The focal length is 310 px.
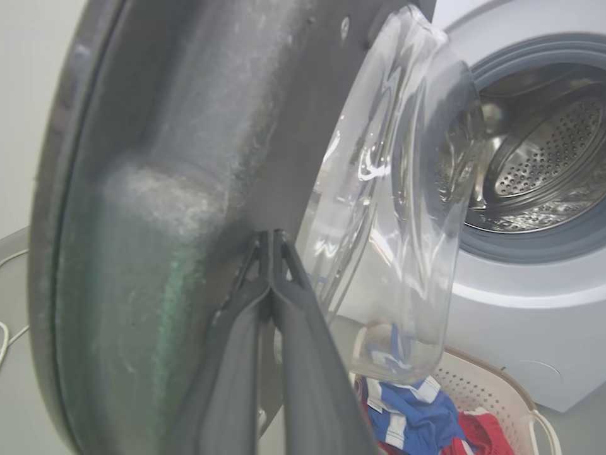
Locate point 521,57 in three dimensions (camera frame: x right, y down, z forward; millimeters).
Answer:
(286, -224, 406)

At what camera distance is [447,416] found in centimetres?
52.4

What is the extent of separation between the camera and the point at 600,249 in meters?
0.489

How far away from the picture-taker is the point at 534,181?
786 millimetres

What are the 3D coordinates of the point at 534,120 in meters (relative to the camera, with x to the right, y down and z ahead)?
(0.537, -0.249, 0.729)

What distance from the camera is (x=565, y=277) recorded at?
52.6cm

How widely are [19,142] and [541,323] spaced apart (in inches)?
43.88

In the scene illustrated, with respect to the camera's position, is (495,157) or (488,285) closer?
(488,285)

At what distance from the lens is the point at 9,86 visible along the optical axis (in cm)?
56.7

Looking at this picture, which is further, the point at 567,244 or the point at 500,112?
the point at 500,112

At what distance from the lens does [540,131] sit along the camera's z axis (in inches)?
28.97

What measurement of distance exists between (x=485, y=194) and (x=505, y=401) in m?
0.508

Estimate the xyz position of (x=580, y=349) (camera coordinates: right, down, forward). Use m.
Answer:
(0.490, 0.215, 0.561)

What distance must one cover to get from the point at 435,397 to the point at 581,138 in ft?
2.158

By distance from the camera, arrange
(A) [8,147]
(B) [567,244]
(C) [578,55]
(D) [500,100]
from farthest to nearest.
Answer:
(D) [500,100] > (A) [8,147] > (B) [567,244] > (C) [578,55]

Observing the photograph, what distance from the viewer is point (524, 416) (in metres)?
0.517

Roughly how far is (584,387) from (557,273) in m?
0.266

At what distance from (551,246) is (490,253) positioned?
3.52 inches

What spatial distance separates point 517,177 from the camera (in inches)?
31.50

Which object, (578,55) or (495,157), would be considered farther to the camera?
(495,157)

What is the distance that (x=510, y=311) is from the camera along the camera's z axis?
0.567 m

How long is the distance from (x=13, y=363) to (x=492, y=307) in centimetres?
91.3

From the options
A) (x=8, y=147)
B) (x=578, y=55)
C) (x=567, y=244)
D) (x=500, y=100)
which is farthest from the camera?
(x=500, y=100)
